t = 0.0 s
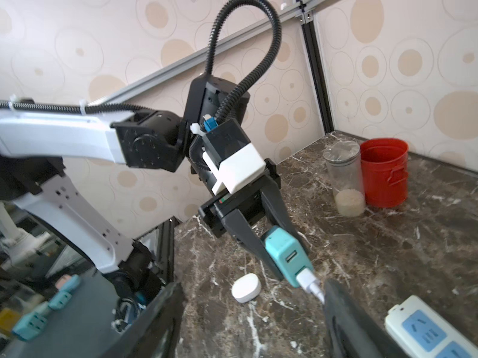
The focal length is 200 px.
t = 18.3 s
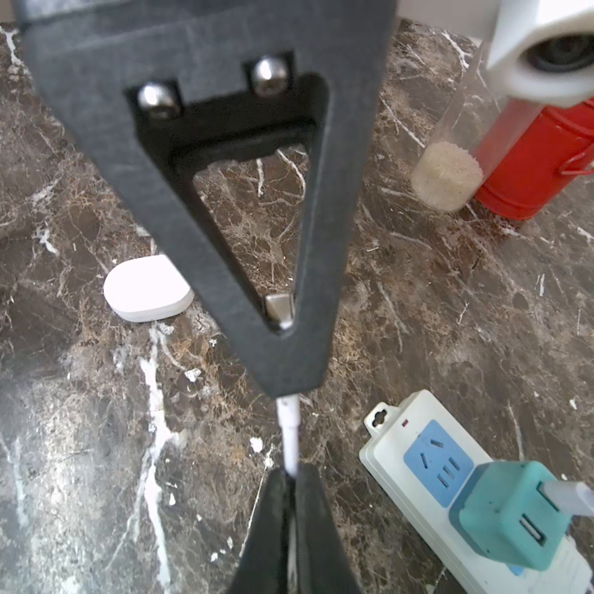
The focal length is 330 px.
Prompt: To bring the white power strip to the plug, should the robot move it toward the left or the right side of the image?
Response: right

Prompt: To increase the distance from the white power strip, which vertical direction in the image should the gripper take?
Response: up

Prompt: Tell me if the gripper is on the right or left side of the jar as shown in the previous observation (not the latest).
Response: left

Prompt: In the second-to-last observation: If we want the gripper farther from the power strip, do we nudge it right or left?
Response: left

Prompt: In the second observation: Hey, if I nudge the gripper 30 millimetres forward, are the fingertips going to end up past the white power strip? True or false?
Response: false

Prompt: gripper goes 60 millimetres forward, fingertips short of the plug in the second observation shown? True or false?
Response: false

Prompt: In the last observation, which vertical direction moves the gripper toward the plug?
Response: down

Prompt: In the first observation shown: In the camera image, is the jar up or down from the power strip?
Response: up

